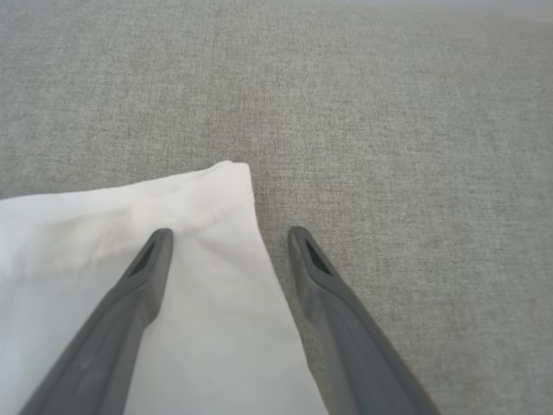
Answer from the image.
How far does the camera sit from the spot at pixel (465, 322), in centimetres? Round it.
10 cm
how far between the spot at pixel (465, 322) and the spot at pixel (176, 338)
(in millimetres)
96 mm
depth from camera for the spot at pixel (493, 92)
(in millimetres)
139 mm
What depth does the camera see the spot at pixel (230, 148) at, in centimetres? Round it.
11 cm
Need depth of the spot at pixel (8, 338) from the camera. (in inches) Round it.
3 in
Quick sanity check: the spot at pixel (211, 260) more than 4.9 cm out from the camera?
Yes
